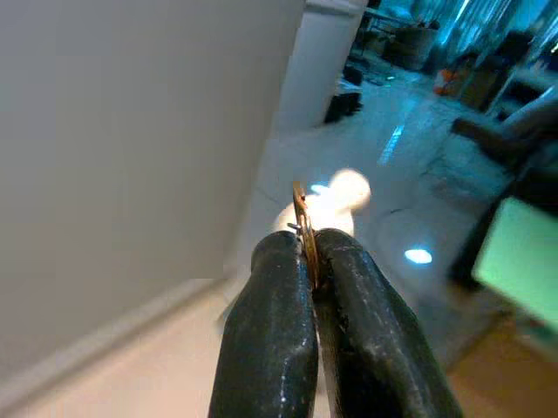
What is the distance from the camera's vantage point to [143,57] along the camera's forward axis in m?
0.462

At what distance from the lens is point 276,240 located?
8.4cm

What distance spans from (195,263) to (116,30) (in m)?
0.558

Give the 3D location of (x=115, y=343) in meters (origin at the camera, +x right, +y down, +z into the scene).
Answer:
(-0.365, 0.303, 0.780)

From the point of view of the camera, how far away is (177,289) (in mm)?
856

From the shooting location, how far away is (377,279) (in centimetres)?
7.0

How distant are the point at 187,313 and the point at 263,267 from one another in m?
0.913

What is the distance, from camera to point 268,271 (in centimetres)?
7.1

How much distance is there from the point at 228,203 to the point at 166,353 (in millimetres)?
385

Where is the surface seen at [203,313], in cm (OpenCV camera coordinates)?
(-20.0, 27.9, 92.7)

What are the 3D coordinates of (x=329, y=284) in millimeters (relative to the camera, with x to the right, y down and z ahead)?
(10, 16, 72)

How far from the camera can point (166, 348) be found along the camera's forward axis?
2.754 ft

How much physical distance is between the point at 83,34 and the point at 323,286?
0.447 m

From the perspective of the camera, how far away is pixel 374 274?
0.234ft

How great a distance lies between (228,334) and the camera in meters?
0.063

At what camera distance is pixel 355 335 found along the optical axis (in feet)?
0.196

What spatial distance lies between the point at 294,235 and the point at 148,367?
85.5 centimetres

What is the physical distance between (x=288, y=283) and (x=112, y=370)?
88.0 centimetres
